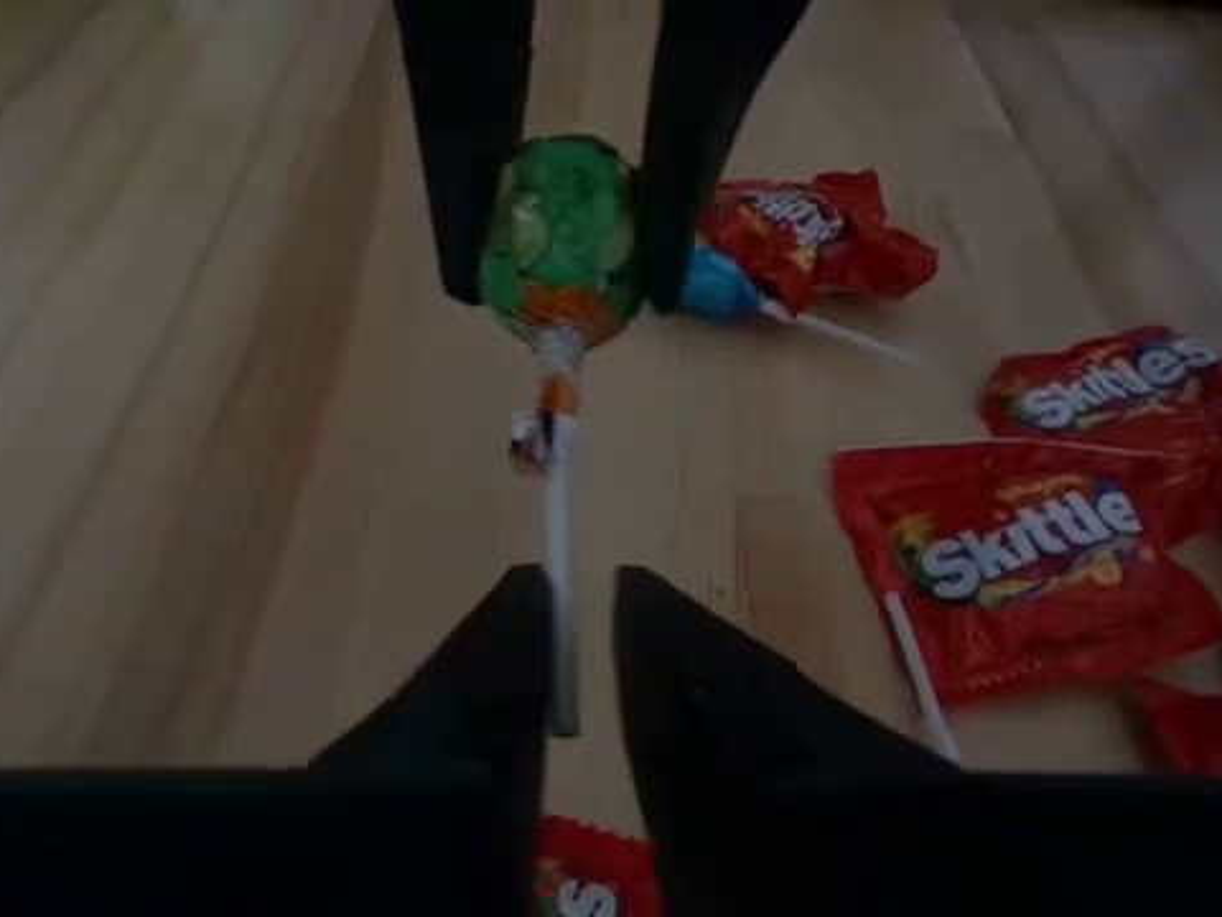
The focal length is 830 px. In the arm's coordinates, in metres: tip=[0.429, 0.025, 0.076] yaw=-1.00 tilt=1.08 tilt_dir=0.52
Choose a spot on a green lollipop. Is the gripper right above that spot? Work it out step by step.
Green lollipop: at (563, 243)
Where the gripper would land: (537, 806)
Error right in the image: about -0.007 m (measured in the arm's xy plane; from this camera angle, the point appears right of the landing spot)
Error up in the image: about 0.041 m
Image right, in the arm's axes = (cos(yaw), sin(yaw)) = (cos(-1.00), sin(-1.00)) = (0.540, -0.841)
Image up, in the arm's axes = (-sin(yaw), cos(yaw)) = (0.841, 0.540)
Move = error right * image right + error up * image up = -0.007 * (0.540, -0.841) + 0.041 * (0.841, 0.540) = (0.031, 0.028) m
Target = tip + move = (0.429, 0.025) + (0.031, 0.028) = (0.460, 0.053) m
Length of the move = sqrt(0.031^2 + 0.028^2) = 0.042 m
Lined up (within 0.02 m)? 0.042 >= 0.02, so no
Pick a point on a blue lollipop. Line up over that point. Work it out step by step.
Blue lollipop: at (721, 281)
Where the gripper would land: (537, 806)
Error right in the image: about 0.055 m
Error up in the image: about 0.149 m
Image right, in the arm's axes = (cos(yaw), sin(yaw)) = (cos(-1.00), sin(-1.00)) = (0.540, -0.841)
Image up, in the arm's axes = (-sin(yaw), cos(yaw)) = (0.841, 0.540)
Move = error right * image right + error up * image up = 0.055 * (0.540, -0.841) + 0.149 * (0.841, 0.540) = (0.155, 0.034) m
Target = tip + move = (0.429, 0.025) + (0.155, 0.034) = (0.584, 0.059) m
Length of the move = sqrt(0.155^2 + 0.034^2) = 0.159 m
Lined up before the move (within 0.02 m)? 0.159 >= 0.02, so no
